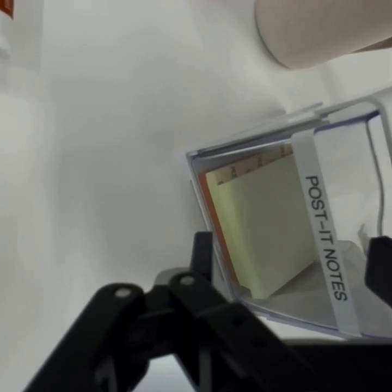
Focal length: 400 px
Check which of the spot at pixel (17,260) and the beige cup at (333,33) is farther from the camera.
A: the spot at pixel (17,260)
B: the beige cup at (333,33)
B: the beige cup at (333,33)
For the spot at pixel (380,23) and the spot at pixel (272,206), whose distance to the camera is larger?
A: the spot at pixel (272,206)
B: the spot at pixel (380,23)
B: the spot at pixel (380,23)
depth of the spot at pixel (137,111)
A: 15.3 centimetres
B: 24.1 centimetres
B: 24.1 centimetres
How far is the spot at pixel (137,111) located from the beige cup at (333,33)?
A: 30.7 centimetres
B: 6.7 centimetres
C: 66.0 centimetres
D: 14.3 centimetres
D: 14.3 centimetres
Depth estimate for the spot at pixel (327,101), please.
A: 35.8 centimetres
B: 57.9 centimetres
A: 35.8 centimetres
